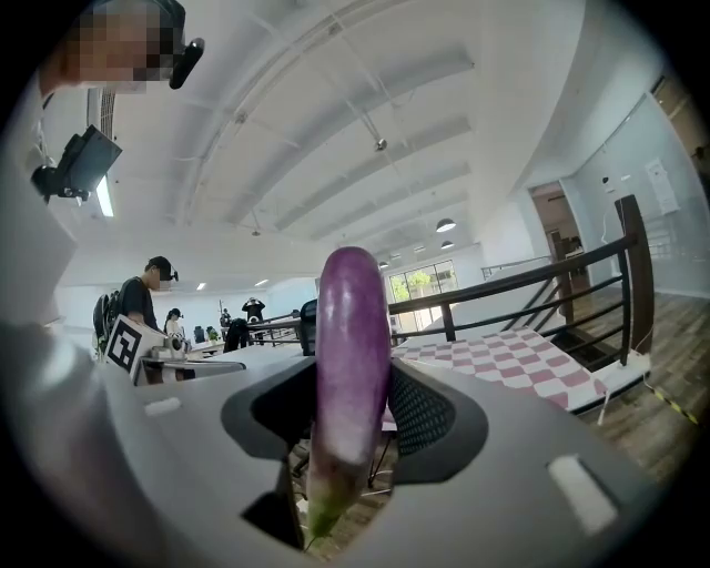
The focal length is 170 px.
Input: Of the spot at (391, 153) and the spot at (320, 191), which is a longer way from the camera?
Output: I think the spot at (320, 191).
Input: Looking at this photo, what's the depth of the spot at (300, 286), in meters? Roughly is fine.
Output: Looks like 6.0 meters.
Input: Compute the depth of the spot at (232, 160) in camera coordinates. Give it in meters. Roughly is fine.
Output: 2.1 meters or so.
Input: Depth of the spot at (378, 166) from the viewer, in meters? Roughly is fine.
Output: I'd say 3.2 meters.
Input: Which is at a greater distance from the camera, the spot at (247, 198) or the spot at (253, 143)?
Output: The spot at (247, 198) is deeper.
